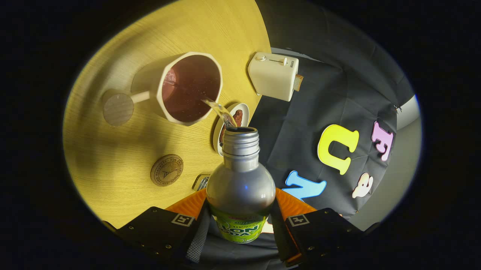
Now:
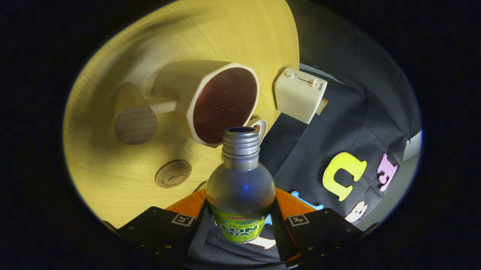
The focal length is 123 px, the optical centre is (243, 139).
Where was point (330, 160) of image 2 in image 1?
[321, 133]
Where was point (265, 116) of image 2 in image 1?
[245, 101]
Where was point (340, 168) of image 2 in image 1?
[333, 141]
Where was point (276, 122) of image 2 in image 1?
[258, 105]
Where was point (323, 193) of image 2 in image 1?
[322, 168]
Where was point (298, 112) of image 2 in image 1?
[276, 92]
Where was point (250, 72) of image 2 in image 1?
[209, 57]
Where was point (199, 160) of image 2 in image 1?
[189, 152]
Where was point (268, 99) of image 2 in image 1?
[245, 83]
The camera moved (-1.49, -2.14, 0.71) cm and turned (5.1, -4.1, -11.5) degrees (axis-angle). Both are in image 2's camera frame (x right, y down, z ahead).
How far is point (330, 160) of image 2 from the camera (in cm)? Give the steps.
Match in image 1: (321, 133)
Lens distortion: too large to triangulate
Estimated depth ≈ 59.6 cm
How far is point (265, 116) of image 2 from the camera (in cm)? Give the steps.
Match in image 1: (245, 101)
Lens distortion: too large to triangulate
Estimated depth ≈ 49.0 cm
